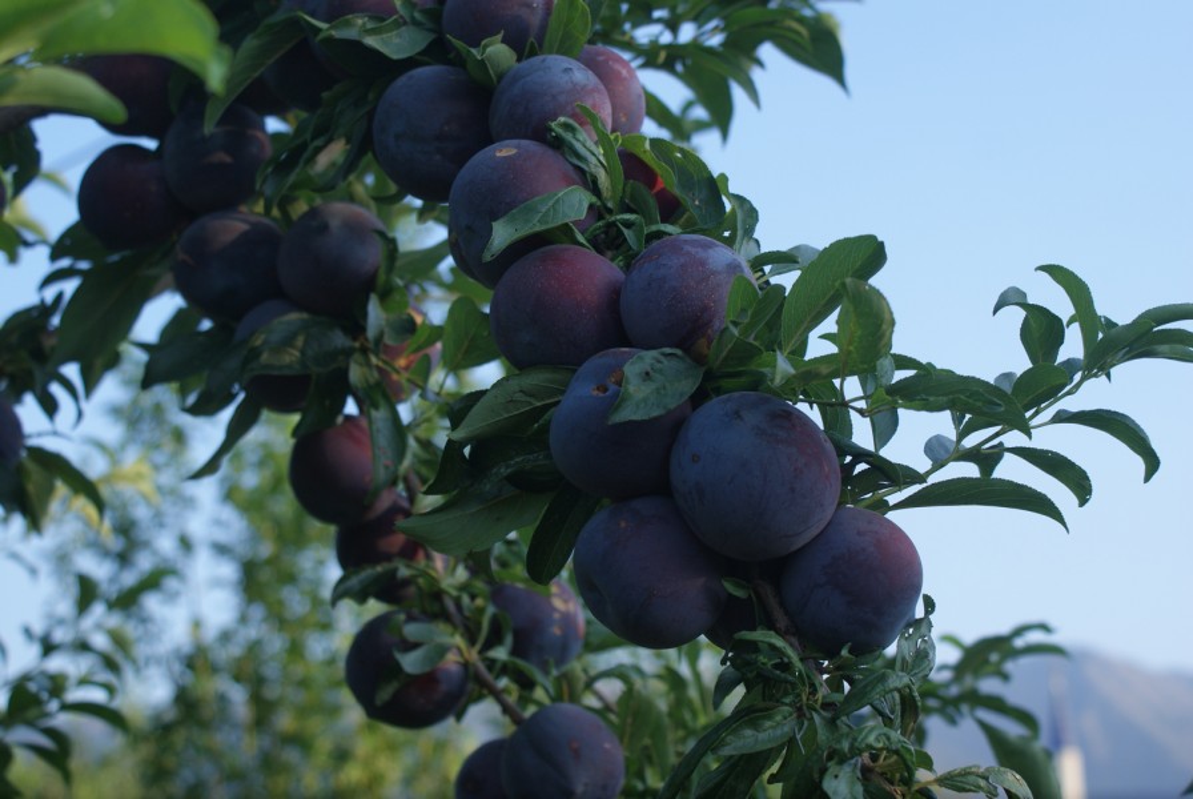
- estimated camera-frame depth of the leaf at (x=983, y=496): 56.3 centimetres
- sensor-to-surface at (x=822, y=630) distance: 52.6 centimetres
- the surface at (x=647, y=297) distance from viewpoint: 55.3 centimetres
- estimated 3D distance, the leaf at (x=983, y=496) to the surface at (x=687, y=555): 10.2 centimetres
